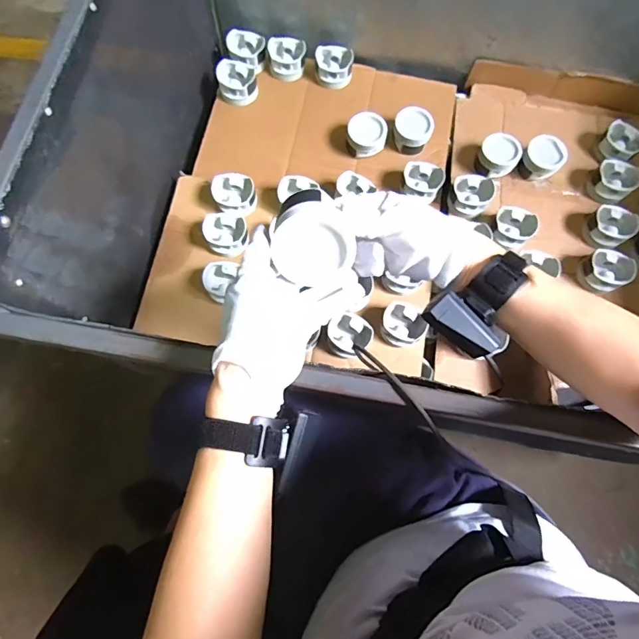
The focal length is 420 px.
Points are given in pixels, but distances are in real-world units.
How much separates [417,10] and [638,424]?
80.7cm

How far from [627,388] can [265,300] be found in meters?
0.30

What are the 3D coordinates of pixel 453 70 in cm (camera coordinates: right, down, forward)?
(27.9, -51.9, 88.4)

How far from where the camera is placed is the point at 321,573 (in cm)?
42.5

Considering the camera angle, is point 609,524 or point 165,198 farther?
point 609,524

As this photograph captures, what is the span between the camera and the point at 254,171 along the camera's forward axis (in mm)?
834

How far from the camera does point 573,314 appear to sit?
362mm

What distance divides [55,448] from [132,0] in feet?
3.34

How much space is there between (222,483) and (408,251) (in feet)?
0.83

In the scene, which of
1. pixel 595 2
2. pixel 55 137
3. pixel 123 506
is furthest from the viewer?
pixel 123 506

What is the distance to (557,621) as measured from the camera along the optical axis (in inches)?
8.36

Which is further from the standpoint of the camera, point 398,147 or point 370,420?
point 398,147

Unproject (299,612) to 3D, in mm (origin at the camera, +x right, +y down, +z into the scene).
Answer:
(-19, 281, 407)

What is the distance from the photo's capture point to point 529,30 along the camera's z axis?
31.59 inches

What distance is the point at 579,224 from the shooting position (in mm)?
816

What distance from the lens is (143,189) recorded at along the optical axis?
73.8 centimetres

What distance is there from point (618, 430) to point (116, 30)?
748 mm

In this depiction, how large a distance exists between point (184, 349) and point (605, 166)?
0.85m

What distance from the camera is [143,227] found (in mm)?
759

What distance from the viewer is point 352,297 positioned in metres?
0.75

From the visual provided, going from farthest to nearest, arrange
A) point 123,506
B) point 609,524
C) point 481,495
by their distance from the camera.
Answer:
point 123,506 > point 609,524 > point 481,495

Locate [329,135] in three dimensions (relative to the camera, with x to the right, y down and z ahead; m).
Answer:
(0.020, -0.375, 0.863)

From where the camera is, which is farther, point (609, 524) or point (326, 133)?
point (609, 524)
